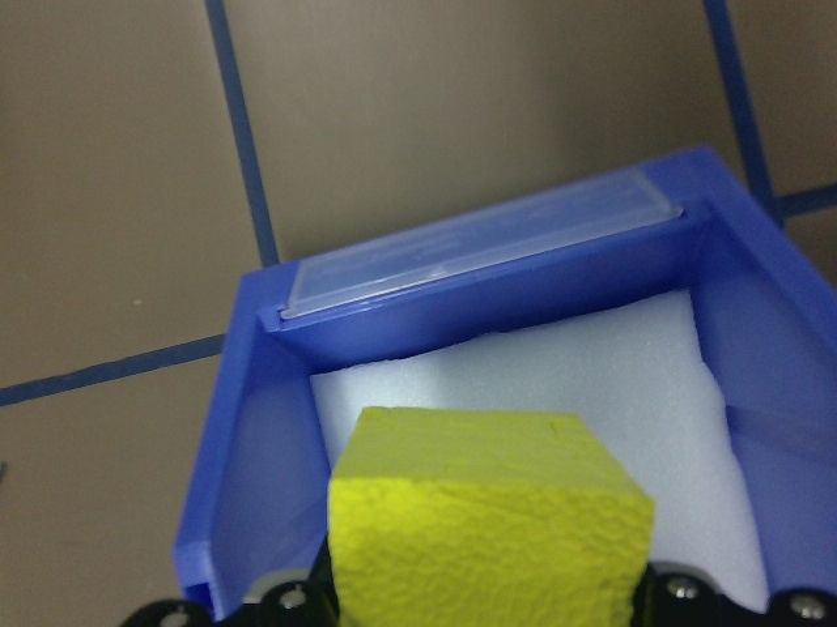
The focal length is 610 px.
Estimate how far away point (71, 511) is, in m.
0.328
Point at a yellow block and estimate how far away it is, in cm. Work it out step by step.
Position in the image: (484, 519)
Edges: (330, 517), (651, 517)
Size in pixels = 651 - 330 = 321 px
Physical size ≈ 6.4 cm
Depth = focal length · physical size / size in pixels = 610 · 6.4 / 321 = 12.2 cm
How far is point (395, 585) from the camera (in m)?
0.123
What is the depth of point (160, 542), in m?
0.320
